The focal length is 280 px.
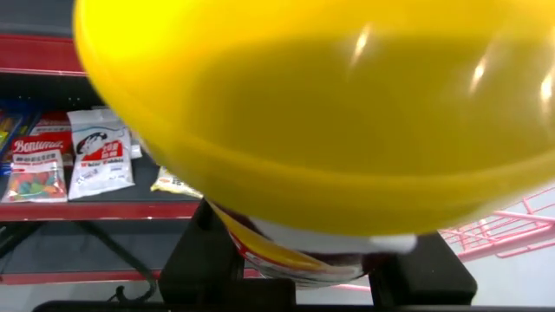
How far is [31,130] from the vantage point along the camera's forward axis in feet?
2.32

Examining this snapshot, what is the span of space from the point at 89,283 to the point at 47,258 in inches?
6.13

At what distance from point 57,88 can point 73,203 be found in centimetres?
31.9

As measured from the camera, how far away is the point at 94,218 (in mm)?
655

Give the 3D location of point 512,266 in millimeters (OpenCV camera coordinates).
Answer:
(1041, 483, 1256)

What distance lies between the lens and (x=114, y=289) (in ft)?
3.18

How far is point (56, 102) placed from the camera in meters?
0.77

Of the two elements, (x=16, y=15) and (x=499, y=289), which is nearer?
(x=16, y=15)

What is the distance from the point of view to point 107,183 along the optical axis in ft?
2.13

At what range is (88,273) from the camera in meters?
0.92

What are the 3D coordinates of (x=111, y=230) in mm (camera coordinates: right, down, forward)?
(-571, 256, 982)

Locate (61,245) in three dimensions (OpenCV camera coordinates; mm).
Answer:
(-721, 297, 951)

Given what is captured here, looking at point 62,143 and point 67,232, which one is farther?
point 67,232

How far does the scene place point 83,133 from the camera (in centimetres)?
67.9

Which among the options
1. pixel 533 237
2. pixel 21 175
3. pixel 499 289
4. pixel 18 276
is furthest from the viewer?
pixel 499 289

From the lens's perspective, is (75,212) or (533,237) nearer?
(533,237)

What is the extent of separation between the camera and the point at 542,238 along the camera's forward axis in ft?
1.62

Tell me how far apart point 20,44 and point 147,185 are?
1.331ft

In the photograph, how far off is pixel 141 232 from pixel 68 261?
233 mm

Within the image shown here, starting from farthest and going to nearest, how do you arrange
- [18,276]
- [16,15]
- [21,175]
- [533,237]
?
[18,276] > [21,175] > [533,237] > [16,15]

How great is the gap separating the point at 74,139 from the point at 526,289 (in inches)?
68.63

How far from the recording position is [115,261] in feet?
3.09

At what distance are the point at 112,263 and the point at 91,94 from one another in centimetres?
55.4
